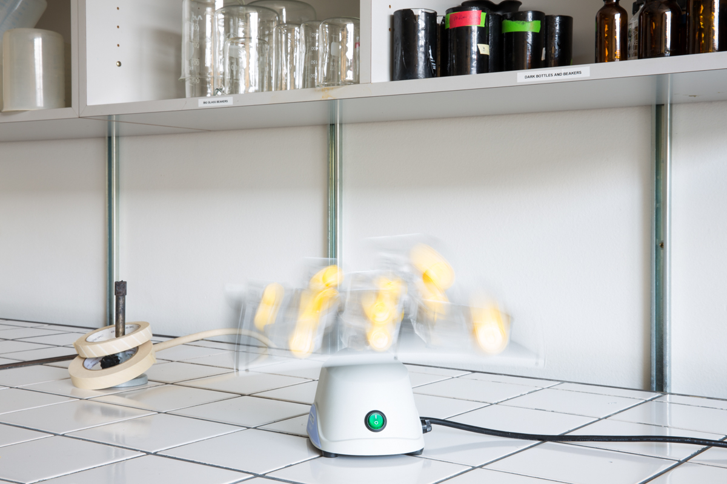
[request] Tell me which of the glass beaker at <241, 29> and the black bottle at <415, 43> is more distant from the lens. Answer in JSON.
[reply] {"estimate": "glass beaker"}
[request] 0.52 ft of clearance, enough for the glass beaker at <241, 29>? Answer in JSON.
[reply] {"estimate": true}
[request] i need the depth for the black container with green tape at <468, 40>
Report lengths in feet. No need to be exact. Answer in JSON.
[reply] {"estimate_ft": 5}
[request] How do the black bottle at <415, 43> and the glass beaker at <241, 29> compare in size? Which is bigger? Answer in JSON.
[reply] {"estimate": "glass beaker"}
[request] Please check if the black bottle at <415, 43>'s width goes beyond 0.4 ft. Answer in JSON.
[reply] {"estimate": false}
